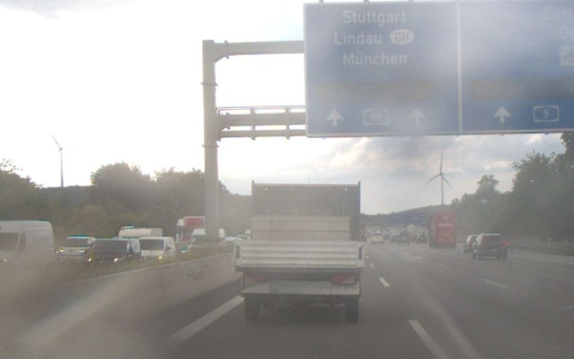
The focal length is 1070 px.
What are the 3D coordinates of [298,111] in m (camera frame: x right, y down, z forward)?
(0.52, -2.73, 45.63)

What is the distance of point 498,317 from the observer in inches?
768

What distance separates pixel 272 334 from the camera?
1626cm

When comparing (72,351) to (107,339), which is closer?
(72,351)

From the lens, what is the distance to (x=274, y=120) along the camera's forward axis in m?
45.8

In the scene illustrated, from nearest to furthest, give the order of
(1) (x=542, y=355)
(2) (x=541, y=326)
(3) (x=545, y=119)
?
(1) (x=542, y=355) → (2) (x=541, y=326) → (3) (x=545, y=119)

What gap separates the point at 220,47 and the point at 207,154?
4.53m

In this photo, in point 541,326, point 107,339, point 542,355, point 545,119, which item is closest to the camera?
point 542,355

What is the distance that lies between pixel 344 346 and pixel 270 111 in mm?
31233

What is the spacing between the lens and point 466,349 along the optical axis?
14.5m

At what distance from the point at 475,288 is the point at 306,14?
19144 millimetres

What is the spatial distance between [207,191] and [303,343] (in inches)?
1276

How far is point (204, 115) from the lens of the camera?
156 ft

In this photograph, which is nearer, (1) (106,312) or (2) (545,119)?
(1) (106,312)

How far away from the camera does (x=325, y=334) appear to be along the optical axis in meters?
16.4

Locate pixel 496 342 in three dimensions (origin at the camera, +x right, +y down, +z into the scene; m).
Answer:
(3.05, 2.25, 15.26)

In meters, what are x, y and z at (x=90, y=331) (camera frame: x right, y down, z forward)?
(-2.74, 2.03, 15.06)

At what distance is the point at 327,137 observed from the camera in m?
45.6

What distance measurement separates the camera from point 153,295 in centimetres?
2043

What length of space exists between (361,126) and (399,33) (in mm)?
4140

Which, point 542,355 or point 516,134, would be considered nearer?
point 542,355

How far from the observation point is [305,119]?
47672 millimetres

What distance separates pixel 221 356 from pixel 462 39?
3388 centimetres
